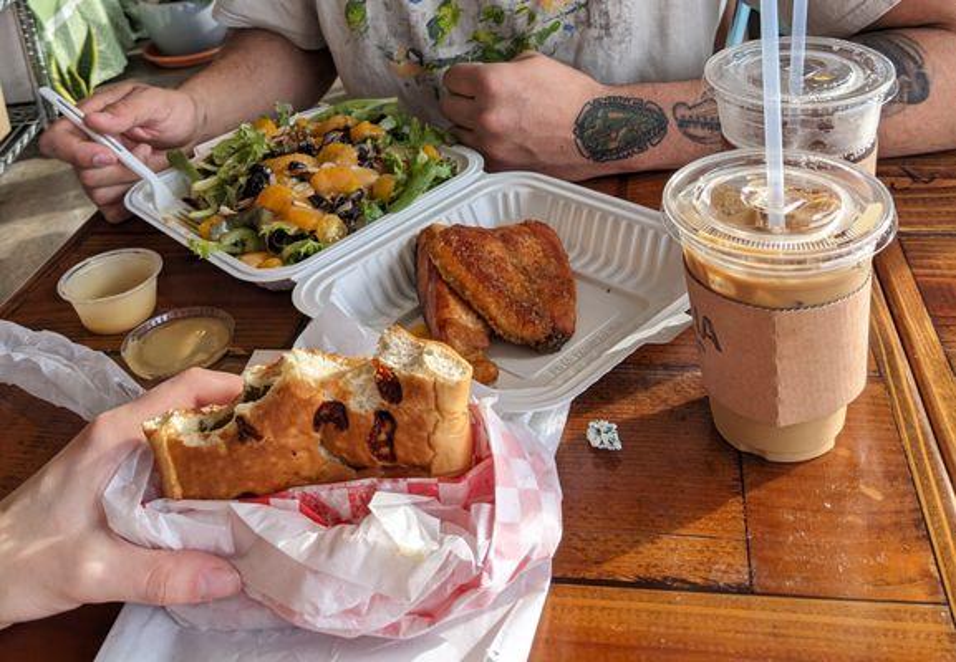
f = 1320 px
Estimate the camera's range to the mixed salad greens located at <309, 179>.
33.7 in
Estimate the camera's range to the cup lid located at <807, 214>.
21.4 in
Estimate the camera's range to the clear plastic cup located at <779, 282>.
21.0 in
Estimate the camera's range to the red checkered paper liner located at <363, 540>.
20.1 in
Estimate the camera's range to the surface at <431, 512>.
21.0 in
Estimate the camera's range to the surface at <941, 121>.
31.7 in
